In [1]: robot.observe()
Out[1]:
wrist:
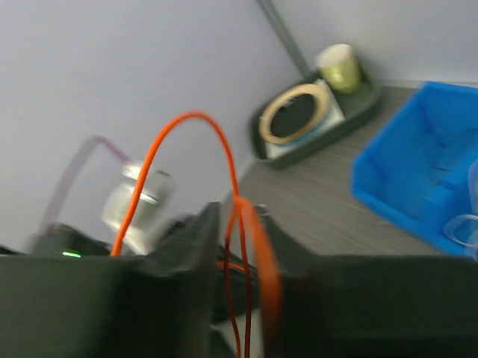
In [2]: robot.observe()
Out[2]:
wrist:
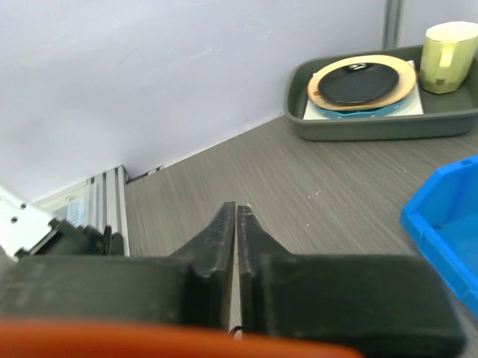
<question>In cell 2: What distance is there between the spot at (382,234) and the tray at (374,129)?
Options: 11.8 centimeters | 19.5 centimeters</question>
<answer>19.5 centimeters</answer>
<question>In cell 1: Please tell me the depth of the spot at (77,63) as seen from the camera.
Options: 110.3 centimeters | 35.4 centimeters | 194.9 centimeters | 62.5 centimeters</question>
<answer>62.5 centimeters</answer>
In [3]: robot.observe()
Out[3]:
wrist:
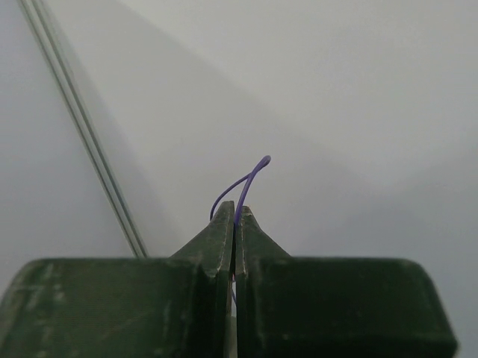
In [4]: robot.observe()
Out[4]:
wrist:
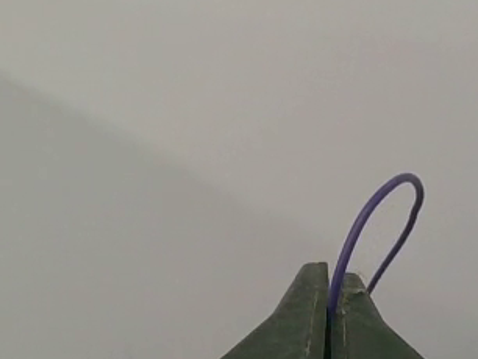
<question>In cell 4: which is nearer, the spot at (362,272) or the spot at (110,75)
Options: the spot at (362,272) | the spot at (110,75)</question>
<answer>the spot at (362,272)</answer>
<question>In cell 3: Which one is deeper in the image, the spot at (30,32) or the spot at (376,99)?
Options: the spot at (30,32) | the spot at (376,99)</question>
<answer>the spot at (30,32)</answer>
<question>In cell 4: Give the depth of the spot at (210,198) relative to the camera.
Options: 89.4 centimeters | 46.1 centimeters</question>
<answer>46.1 centimeters</answer>
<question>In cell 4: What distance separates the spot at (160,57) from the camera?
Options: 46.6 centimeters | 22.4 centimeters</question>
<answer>46.6 centimeters</answer>
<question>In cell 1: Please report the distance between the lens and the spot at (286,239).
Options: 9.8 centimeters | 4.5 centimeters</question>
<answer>9.8 centimeters</answer>
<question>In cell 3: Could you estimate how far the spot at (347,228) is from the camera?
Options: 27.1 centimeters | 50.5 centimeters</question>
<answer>50.5 centimeters</answer>
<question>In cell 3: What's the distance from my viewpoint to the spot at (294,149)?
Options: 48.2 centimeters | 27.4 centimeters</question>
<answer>48.2 centimeters</answer>
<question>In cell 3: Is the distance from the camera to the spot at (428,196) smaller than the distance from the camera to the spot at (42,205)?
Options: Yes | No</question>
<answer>Yes</answer>
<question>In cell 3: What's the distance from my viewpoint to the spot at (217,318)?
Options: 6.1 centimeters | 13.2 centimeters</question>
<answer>6.1 centimeters</answer>
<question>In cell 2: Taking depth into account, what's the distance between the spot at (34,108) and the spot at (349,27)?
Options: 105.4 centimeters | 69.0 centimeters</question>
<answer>69.0 centimeters</answer>
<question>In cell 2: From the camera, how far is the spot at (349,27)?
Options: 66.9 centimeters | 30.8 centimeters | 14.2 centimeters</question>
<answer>66.9 centimeters</answer>
